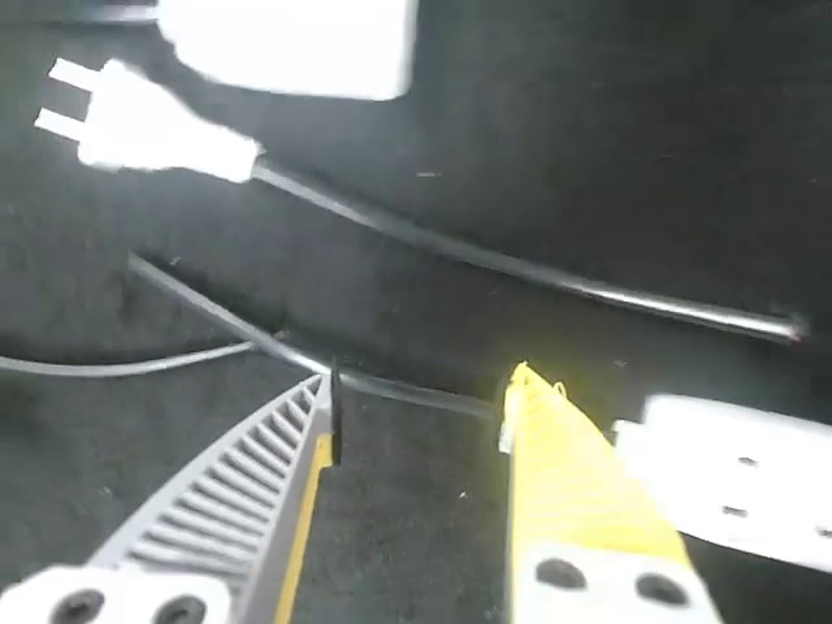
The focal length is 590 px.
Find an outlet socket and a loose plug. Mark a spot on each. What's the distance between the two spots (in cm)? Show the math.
Outlet socket: at (727, 475), depth ≈ 13.2 cm
Loose plug: at (143, 124), depth ≈ 13.9 cm
Offset across the image ≈ 15.5 cm
Depth offset = 13.9 − 13.2 = 0.7 cm
Total distance = √(offset across the image² + depth offset²) = √(15.5² + 0.7²) = 15.5 cm
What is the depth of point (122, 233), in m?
0.153
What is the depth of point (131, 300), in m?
0.155
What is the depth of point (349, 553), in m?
0.157
